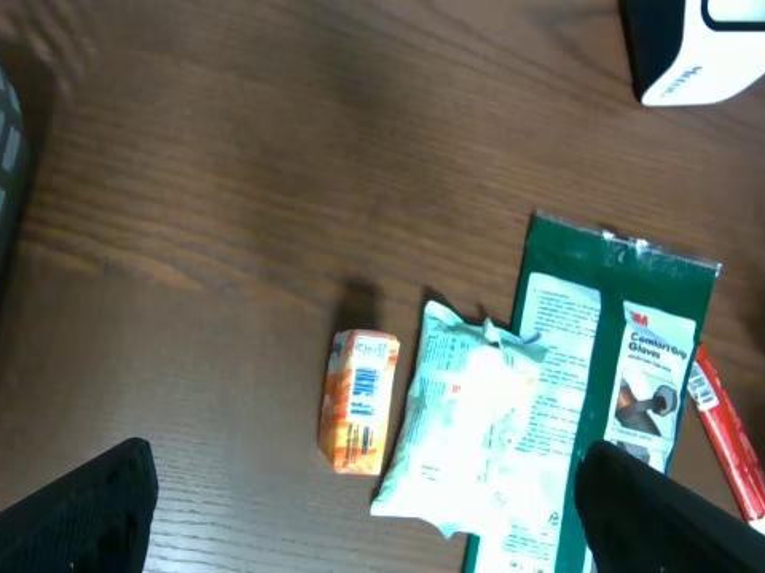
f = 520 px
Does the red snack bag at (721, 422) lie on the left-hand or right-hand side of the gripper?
right
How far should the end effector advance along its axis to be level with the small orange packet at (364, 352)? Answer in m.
around 0.161 m
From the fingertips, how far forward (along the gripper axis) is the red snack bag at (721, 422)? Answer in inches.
around 8.4 in
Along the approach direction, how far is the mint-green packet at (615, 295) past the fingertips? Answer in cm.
around 24.7 cm
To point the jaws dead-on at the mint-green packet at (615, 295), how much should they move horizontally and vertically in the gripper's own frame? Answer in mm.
right 175 mm, down 89 mm
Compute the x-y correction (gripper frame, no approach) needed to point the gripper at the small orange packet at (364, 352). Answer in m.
right 0.001 m, down 0.080 m
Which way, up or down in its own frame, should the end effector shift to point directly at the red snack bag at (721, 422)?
down
